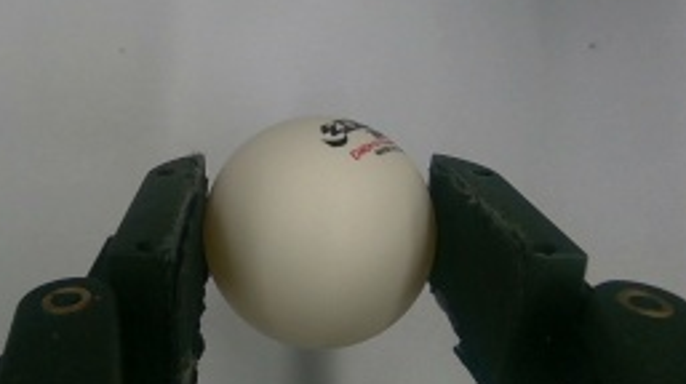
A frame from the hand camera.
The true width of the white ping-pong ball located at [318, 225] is 3 cm.
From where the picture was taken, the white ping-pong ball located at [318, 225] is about 7 cm away.
